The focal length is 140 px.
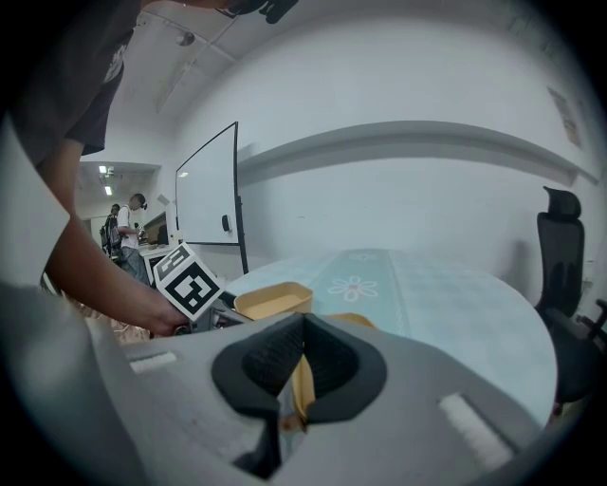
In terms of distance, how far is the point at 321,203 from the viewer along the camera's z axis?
995 millimetres

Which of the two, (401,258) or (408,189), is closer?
(401,258)

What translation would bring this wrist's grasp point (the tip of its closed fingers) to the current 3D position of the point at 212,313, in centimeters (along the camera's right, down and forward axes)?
(-12.0, 4.6, 6.1)

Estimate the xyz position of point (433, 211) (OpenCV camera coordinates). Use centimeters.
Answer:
(79.4, -19.1, 68.9)

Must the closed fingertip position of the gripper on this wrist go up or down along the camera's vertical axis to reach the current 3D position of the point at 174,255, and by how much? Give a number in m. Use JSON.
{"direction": "up", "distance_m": 0.036}

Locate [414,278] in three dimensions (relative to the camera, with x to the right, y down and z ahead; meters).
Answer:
(0.386, 0.126, 0.419)

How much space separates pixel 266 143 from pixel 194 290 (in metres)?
1.129

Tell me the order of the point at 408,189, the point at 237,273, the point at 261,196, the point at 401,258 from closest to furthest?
the point at 401,258
the point at 408,189
the point at 261,196
the point at 237,273

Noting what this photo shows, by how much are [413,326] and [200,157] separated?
1733 millimetres

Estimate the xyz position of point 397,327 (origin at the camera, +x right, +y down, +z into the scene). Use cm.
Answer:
(18.5, 16.7, 22.9)

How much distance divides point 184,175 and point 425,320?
2.082 meters

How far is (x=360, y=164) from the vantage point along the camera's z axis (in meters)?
0.836

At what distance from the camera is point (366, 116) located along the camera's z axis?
62.5 cm

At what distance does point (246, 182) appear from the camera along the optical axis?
1.264 m

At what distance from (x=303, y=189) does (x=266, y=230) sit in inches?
18.87

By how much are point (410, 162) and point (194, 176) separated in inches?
69.75

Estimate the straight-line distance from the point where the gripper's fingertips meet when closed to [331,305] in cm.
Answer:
26.5

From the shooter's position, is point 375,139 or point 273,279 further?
point 375,139

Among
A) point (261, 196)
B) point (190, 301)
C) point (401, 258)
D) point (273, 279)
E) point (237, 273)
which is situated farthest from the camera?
point (237, 273)

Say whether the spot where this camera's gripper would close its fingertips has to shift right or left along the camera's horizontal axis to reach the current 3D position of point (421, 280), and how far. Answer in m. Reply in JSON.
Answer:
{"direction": "right", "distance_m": 0.403}

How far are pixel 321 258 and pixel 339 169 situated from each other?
0.615 meters

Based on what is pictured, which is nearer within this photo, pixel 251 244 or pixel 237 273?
pixel 251 244

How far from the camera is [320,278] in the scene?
1.685 feet

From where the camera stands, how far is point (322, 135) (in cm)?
77.4

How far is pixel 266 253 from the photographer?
4.184 feet

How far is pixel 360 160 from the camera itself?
2.727 feet

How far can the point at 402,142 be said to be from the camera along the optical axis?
0.695 meters
